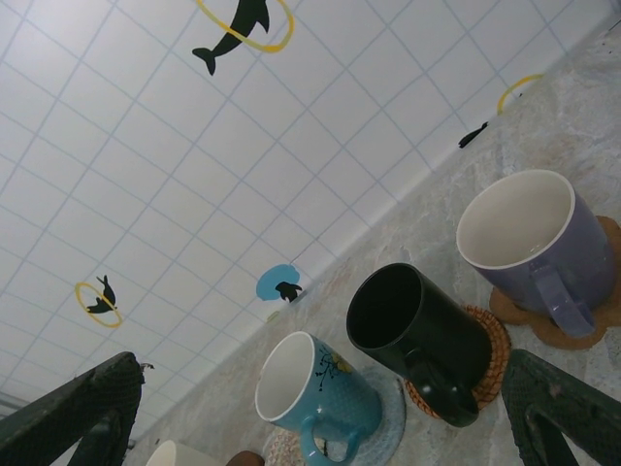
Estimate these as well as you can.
**Question:** Suppose the image is cut down the middle and the two halves trade places. Would the lavender mug at pixel (529, 233) then sit in the right-hand half?
**Answer:** no

**Question:** If I want a cropped picture showing the black mug at pixel (389, 330) without the lavender mug at pixel (529, 233), should I cut from the left or right side?
**Answer:** right

